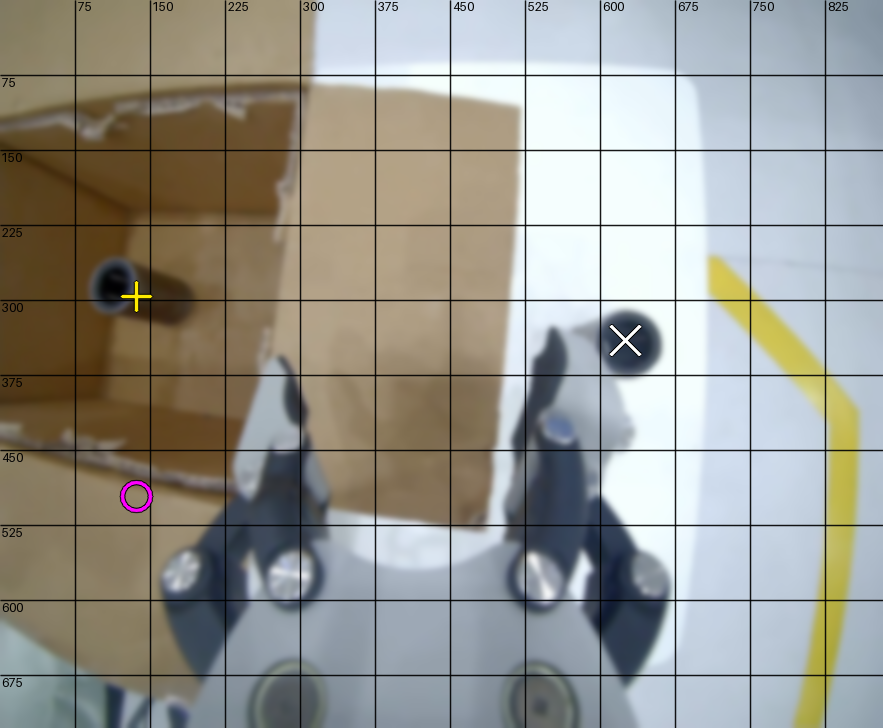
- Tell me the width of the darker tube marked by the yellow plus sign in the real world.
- 49 mm
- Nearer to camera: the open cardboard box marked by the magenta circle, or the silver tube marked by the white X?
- The open cardboard box
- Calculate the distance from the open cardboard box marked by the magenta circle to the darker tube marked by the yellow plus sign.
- 194 mm
